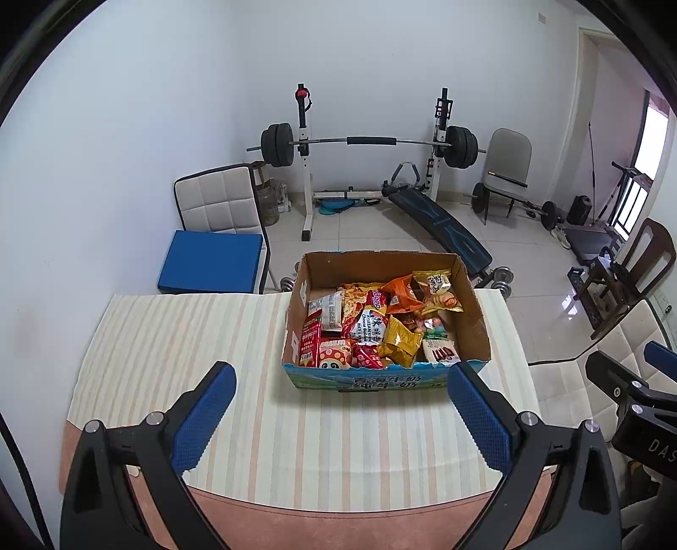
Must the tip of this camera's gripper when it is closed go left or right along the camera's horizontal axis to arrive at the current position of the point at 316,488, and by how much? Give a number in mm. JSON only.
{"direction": "left", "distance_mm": 37}

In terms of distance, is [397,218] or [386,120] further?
[397,218]

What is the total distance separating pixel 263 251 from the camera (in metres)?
1.199

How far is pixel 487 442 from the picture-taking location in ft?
0.230

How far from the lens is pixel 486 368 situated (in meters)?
0.463

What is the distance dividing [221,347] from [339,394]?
0.278 m

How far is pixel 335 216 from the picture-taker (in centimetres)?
219.1

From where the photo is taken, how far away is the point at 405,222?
2093mm

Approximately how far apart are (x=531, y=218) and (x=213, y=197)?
2890 mm

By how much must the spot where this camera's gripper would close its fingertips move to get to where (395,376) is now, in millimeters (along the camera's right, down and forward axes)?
(90, 109, 257)

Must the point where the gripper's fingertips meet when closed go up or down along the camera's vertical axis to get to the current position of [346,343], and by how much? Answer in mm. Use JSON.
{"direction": "down", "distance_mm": 70}

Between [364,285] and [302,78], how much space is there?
1793 millimetres

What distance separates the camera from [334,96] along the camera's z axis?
1.577 metres

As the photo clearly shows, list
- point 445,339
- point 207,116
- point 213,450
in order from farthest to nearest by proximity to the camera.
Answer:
point 207,116 > point 445,339 > point 213,450

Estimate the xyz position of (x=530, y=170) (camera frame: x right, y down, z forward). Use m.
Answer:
(1.935, -1.162, 1.889)

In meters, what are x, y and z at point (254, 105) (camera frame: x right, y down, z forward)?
(-0.660, -1.408, 1.581)

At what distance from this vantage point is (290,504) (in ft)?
1.031

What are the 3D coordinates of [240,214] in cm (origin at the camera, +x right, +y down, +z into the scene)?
(-45.7, -33.2, 110.7)

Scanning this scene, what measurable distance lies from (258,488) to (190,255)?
3.165 ft

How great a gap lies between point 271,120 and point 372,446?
214.1 centimetres

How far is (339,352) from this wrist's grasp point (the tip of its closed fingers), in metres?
0.327

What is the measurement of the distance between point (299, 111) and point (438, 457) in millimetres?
1955

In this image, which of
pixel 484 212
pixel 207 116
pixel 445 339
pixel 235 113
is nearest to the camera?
pixel 445 339

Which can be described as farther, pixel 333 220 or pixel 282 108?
pixel 333 220

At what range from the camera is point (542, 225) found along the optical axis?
6.865ft

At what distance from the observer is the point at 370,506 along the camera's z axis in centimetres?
31.0

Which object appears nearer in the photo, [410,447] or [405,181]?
[410,447]
